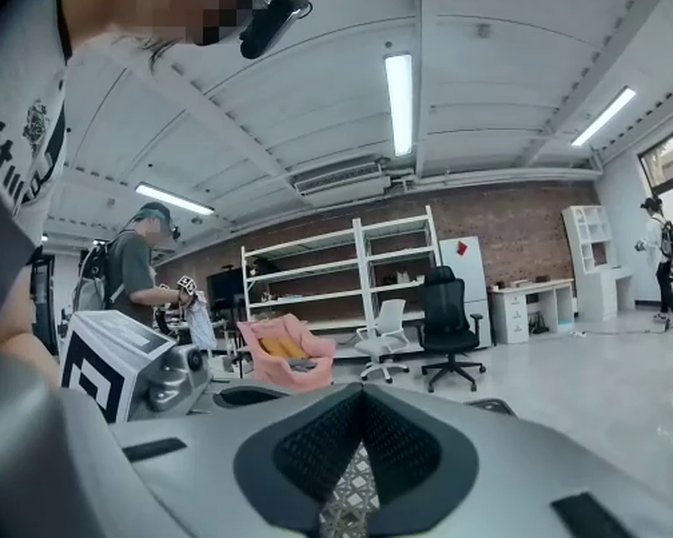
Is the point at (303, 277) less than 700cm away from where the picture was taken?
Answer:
yes
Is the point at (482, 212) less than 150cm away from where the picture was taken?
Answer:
no
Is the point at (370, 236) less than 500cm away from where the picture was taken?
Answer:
yes
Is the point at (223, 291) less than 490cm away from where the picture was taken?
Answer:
yes
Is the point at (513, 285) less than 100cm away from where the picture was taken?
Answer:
no
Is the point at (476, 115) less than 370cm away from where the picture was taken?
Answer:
yes
